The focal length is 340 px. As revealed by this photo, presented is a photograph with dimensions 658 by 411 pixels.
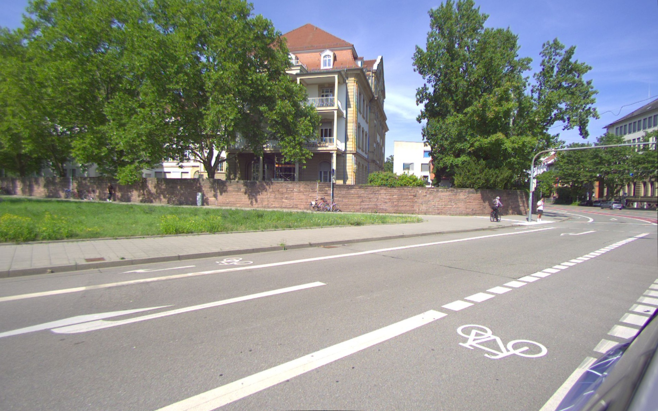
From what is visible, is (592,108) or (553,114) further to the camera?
(553,114)

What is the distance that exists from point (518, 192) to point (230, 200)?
89.0 feet

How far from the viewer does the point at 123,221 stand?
1274 cm

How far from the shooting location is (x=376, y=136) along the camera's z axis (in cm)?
5436

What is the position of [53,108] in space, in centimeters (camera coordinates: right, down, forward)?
(-2322, -766, 2916)

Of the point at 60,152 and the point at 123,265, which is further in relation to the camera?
the point at 60,152

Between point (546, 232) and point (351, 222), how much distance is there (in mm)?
9981

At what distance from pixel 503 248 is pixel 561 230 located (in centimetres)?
992

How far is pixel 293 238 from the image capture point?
1137 cm

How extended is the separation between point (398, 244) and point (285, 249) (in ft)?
12.8

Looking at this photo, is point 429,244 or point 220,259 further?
point 429,244

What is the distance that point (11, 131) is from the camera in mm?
32473

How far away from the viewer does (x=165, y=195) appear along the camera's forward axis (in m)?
31.7

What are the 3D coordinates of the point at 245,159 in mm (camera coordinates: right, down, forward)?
(-10086, -5137, 43299)

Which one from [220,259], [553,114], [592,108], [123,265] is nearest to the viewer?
[123,265]

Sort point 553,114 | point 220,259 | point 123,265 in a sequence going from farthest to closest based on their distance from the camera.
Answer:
point 553,114 → point 220,259 → point 123,265

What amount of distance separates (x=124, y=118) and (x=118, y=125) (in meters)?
1.27

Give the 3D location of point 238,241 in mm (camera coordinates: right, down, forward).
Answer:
(-2647, 1164, 10398)

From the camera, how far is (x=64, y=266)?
22.3ft

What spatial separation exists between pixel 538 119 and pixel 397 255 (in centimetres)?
3022

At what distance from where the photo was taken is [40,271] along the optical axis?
651 cm

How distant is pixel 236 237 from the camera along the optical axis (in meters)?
11.1

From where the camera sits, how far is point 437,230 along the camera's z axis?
15.6m
